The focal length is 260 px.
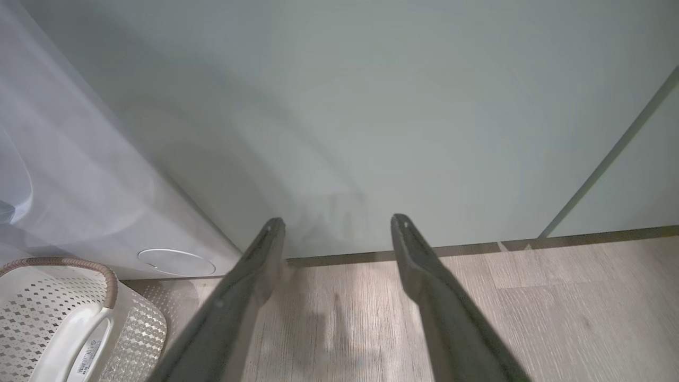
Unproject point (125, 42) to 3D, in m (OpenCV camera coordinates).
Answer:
(-0.124, -0.088, 0.145)

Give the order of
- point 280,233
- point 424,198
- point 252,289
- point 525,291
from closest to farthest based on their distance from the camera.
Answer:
point 252,289 → point 280,233 → point 424,198 → point 525,291

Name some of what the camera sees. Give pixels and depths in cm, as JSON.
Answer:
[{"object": "basket", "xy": [109, 284], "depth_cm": 32.4}, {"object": "washing machine", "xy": [80, 185], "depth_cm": 24.5}]

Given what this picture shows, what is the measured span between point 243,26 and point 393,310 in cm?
40.7

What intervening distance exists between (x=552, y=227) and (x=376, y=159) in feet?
0.952

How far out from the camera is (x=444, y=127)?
202 millimetres

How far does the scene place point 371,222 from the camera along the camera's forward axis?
311 mm

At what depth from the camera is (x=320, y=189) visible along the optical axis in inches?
10.16

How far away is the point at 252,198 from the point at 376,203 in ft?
0.430

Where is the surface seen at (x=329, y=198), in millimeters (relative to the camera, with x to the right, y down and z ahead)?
(-8, 7, 270)

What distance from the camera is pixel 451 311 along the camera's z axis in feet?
0.216

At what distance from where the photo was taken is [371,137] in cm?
20.8

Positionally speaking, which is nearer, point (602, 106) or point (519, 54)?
point (519, 54)

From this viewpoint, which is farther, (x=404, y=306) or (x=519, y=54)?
(x=404, y=306)

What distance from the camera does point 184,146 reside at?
0.210 m

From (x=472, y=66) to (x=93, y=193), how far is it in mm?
358

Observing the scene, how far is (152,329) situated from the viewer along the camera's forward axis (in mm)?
380

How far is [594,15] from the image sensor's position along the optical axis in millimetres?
139
